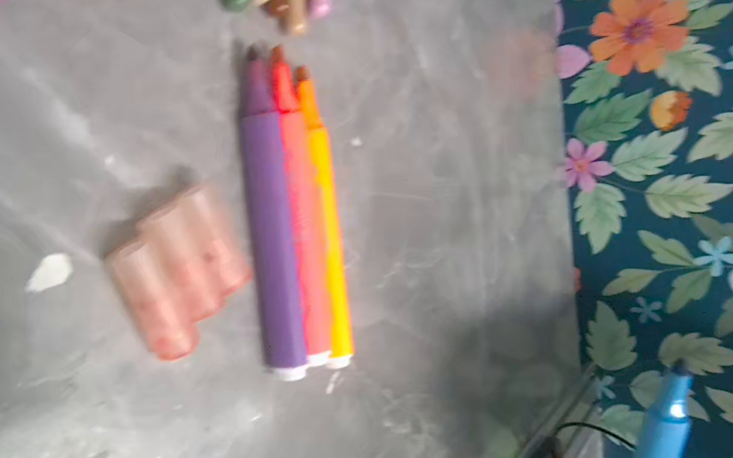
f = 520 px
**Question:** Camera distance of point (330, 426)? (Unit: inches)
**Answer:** 9.5 inches

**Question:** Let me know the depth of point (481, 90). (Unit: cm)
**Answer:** 44.8 centimeters

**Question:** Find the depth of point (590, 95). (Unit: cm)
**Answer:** 72.1 centimeters

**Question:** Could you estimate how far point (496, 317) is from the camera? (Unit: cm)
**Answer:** 44.4 centimeters

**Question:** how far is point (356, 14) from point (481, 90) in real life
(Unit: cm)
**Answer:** 18.7 centimeters

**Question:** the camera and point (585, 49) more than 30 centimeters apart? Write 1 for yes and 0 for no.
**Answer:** 1

